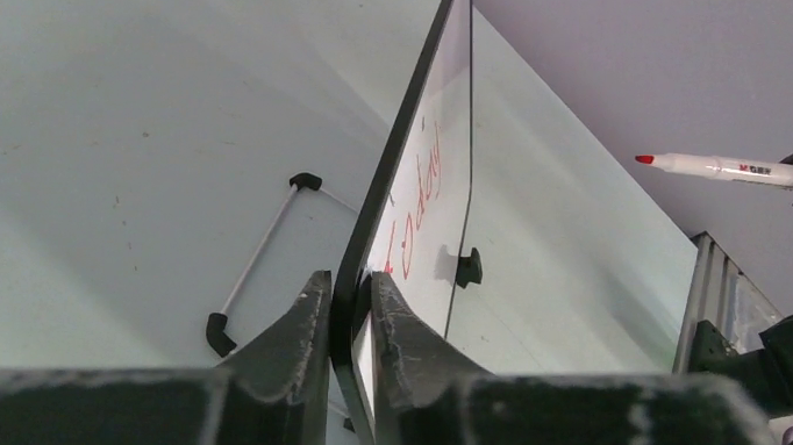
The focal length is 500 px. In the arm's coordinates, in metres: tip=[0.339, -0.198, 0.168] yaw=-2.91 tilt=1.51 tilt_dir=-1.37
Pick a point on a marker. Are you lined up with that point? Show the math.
Marker: pixel (781, 176)
Going straight down, the gripper lands at: (208, 418)
Error right in the picture ≈ 0.171 m
Error up in the picture ≈ 0.066 m
Picture right, in the arm's axes = (cos(yaw), sin(yaw)) = (cos(-2.91), sin(-2.91)) = (-0.973, -0.230)
Picture up, in the arm's axes = (-sin(yaw), cos(yaw)) = (0.230, -0.973)
Move = error right × picture right + error up × picture up = 0.171 × (-0.973, -0.230) + 0.066 × (0.230, -0.973) = (-0.151, -0.104) m
Target = tip + move = (0.339, -0.198) + (-0.151, -0.104) = (0.188, -0.302) m
Distance to move = √((-0.151)² + (-0.104)²) = 0.183 m
Lined up (within 0.02 m)? 0.183 ≥ 0.02, so no
